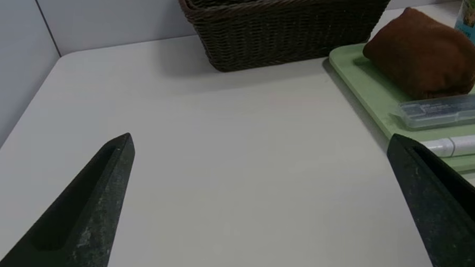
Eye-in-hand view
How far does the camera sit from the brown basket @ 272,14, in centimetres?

41.9 cm

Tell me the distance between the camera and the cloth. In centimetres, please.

36.7 cm

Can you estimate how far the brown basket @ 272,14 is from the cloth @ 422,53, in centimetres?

17.7 cm

